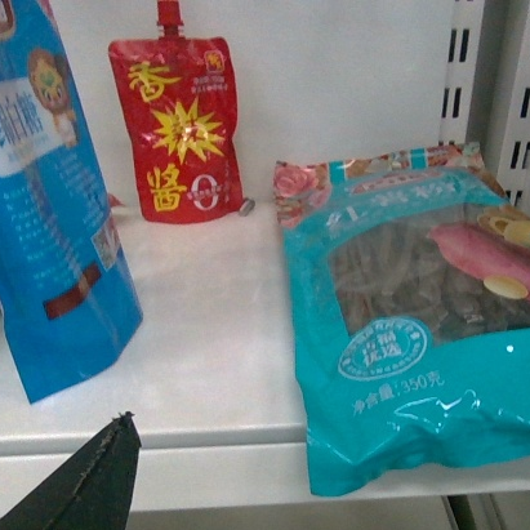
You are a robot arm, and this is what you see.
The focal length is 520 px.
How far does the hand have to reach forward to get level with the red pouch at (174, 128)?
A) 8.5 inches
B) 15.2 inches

B

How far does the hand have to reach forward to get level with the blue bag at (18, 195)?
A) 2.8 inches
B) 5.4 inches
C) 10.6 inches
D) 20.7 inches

B

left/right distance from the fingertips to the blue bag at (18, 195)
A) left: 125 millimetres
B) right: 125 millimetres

A

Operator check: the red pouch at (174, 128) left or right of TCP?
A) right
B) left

B

